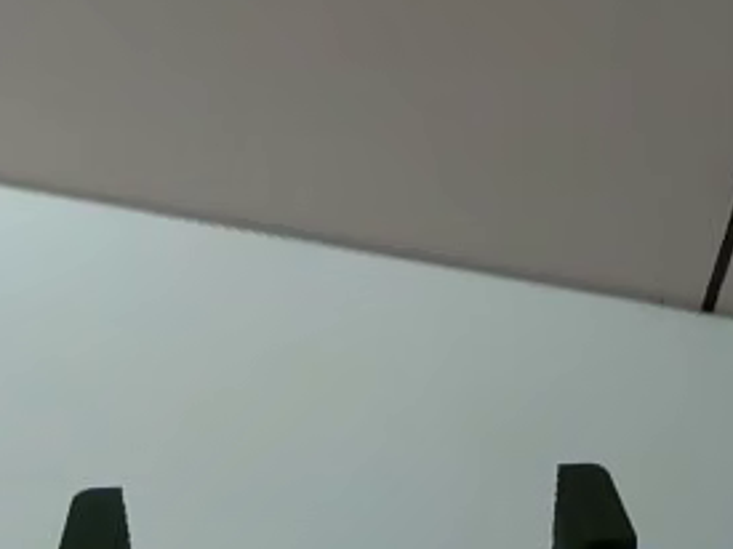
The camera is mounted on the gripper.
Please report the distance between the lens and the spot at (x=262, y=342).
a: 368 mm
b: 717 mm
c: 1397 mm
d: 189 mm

a: 368 mm

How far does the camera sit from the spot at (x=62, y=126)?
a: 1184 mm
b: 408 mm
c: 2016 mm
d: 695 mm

b: 408 mm

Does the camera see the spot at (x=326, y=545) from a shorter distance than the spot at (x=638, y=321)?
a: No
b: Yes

b: Yes

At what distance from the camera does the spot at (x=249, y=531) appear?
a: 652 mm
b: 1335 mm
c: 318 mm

c: 318 mm

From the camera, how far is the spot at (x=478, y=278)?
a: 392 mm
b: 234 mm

a: 392 mm

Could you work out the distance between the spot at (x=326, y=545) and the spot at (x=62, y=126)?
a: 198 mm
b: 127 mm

a: 198 mm

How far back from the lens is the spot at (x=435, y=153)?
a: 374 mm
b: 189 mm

a: 374 mm

